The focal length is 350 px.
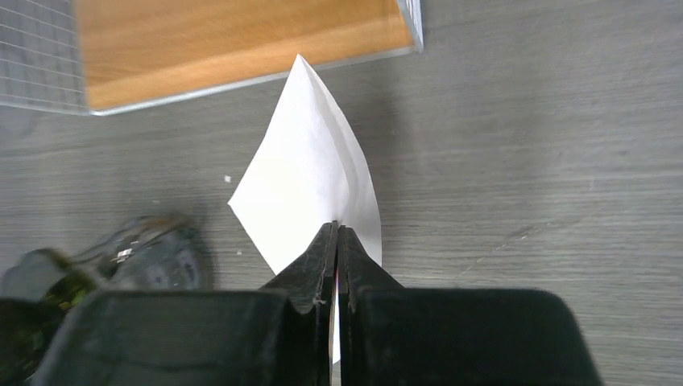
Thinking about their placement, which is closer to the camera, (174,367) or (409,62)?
(174,367)

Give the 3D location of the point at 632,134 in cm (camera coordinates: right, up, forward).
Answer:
(16.9, 3.5, 20.1)

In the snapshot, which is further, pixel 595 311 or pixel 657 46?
pixel 595 311

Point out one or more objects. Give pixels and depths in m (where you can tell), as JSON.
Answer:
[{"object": "dripper", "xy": [32, 281], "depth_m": 0.207}, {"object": "filter", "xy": [306, 178]}]

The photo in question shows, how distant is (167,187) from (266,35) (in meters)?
0.159

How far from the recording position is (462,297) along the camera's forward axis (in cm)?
3.3

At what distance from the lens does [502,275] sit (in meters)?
0.230

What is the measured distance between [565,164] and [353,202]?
0.152 metres

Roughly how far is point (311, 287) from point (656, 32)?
9.51 inches

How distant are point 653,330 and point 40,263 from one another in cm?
37.5

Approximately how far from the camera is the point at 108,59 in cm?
30.1

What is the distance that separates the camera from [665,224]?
0.200m

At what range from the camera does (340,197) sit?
141 millimetres

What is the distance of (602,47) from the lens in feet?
0.659

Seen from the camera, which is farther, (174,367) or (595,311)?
(595,311)

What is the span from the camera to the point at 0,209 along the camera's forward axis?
384 mm

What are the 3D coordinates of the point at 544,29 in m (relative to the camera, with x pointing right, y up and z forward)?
(0.122, 0.100, 0.209)

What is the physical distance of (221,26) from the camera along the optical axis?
0.864 ft
